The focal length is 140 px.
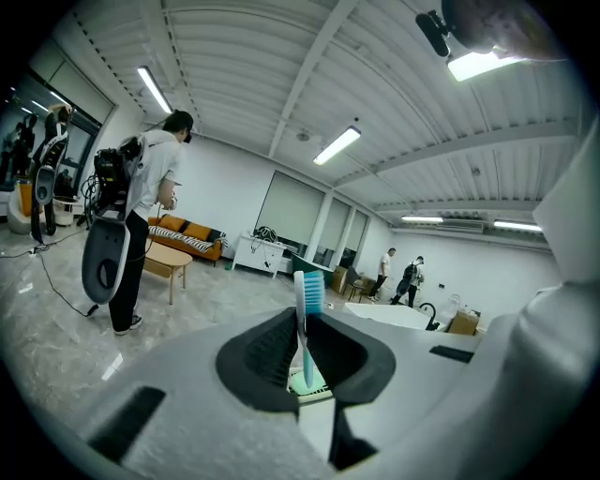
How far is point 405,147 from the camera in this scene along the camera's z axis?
65.51 inches

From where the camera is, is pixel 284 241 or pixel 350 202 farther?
pixel 350 202

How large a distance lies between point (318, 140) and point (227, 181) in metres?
2.276

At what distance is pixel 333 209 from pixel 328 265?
5.763 feet

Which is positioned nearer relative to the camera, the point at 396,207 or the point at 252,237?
the point at 252,237

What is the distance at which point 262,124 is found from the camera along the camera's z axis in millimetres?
2206

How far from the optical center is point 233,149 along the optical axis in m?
2.974

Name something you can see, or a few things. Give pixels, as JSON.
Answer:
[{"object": "person", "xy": [140, 217]}, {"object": "toothbrush", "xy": [308, 299]}]

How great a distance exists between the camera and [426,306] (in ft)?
9.597

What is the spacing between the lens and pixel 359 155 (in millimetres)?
2327

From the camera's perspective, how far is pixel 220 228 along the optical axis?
3.111m

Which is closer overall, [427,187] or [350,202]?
[427,187]

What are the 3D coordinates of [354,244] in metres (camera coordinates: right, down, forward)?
(1.827, 0.149, 4.549)

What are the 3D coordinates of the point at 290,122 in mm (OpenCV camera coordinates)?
(-152, -1787, 1784)

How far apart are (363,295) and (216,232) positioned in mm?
4351

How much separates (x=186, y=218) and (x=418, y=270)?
5878 mm

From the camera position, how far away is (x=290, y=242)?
385.8 cm

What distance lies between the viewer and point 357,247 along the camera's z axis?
460.4 cm
